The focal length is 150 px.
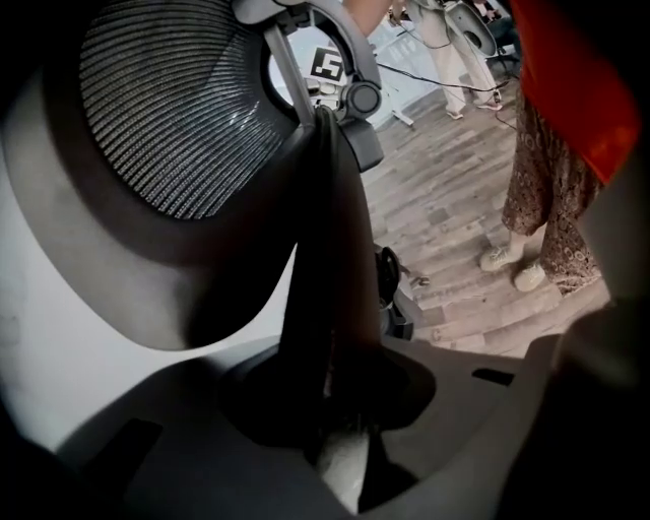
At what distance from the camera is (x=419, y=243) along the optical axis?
96.0 cm

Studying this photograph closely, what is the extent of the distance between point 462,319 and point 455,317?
4.1 cm

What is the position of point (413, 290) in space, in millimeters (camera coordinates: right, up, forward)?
(569, -202, 896)

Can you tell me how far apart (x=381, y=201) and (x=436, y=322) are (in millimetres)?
1086

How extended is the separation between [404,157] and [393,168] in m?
0.158

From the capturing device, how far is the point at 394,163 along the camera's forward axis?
1.359 metres

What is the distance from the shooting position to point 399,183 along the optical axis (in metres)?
1.244

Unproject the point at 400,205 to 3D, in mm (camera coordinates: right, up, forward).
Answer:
(628, 451, 1166)

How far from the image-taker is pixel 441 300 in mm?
756

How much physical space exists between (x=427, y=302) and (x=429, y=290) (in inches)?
2.75

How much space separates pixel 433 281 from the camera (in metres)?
0.824

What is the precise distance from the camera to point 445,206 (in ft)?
2.895

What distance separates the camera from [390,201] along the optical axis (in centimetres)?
125.3

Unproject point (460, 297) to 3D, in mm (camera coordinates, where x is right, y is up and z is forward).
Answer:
(754, -210, 680)

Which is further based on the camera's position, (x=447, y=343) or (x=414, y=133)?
(x=414, y=133)

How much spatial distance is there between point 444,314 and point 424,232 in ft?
1.840

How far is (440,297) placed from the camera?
2.511 ft

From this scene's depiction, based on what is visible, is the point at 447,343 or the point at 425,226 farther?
the point at 425,226

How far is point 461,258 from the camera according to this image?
731mm

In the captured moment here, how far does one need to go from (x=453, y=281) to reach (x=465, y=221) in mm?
398
